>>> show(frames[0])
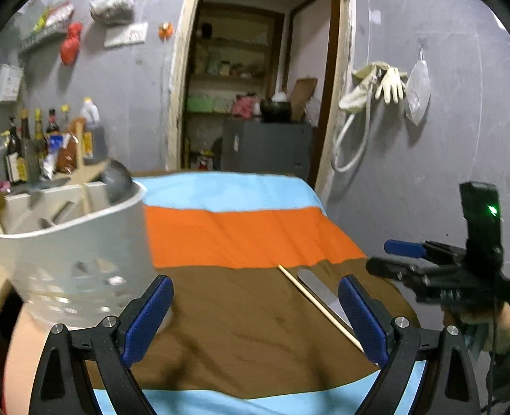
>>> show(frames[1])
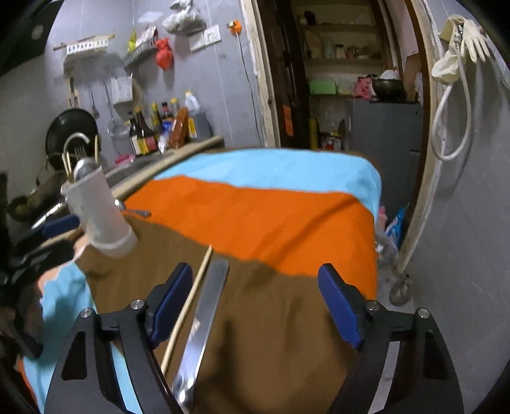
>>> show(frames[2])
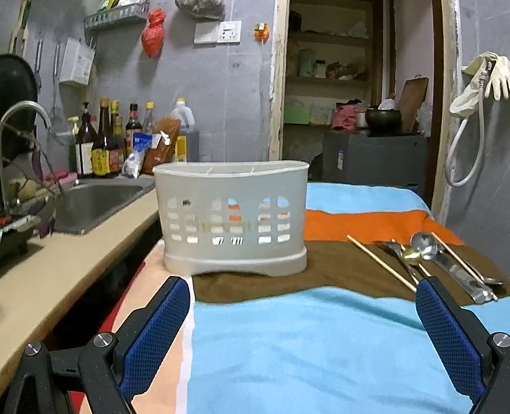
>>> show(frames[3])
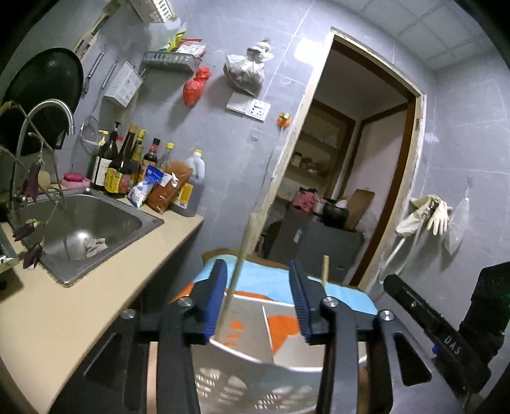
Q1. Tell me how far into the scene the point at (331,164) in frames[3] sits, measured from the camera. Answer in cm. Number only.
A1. 209.4

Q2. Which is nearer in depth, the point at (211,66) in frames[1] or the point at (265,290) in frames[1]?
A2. point at (265,290) in frames[1]

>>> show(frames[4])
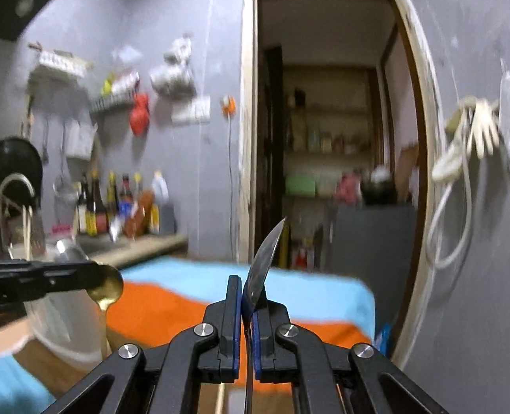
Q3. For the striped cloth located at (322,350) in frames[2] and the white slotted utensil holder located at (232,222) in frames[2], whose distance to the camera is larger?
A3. white slotted utensil holder

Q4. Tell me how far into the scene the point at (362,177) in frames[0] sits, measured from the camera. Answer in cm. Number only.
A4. 90.3

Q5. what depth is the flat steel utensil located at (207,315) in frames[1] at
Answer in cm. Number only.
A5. 15.5

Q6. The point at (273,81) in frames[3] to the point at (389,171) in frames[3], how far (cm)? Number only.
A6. 111.7

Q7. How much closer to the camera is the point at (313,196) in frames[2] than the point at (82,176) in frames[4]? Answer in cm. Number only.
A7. 29.4

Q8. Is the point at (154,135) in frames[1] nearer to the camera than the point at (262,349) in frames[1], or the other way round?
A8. point at (262,349) in frames[1]

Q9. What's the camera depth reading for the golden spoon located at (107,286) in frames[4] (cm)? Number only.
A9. 13.5

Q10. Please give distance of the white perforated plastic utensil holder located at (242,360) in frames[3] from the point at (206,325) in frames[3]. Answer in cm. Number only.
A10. 4.9

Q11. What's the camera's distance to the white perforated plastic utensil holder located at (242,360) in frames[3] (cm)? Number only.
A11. 9.4

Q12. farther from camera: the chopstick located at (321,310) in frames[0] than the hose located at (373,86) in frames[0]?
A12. No

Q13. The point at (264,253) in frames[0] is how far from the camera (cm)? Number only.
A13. 28.5

